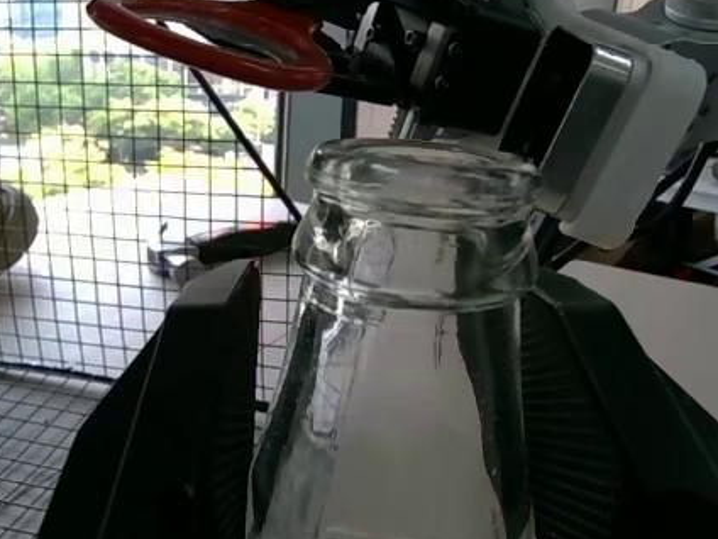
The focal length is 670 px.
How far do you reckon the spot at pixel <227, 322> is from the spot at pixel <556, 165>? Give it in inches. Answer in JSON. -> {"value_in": 4.1}
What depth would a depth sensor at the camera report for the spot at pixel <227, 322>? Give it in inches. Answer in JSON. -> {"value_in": 3.3}
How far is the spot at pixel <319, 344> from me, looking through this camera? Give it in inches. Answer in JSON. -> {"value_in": 3.4}
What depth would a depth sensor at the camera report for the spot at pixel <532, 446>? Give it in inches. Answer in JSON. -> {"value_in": 3.4}
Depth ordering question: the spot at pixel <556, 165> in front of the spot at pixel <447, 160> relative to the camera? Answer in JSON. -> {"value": false}
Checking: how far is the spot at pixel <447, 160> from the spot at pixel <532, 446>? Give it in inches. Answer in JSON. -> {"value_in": 1.5}
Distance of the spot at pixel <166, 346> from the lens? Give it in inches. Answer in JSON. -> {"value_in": 3.1}
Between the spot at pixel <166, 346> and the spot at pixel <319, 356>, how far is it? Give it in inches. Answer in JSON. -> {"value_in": 0.8}
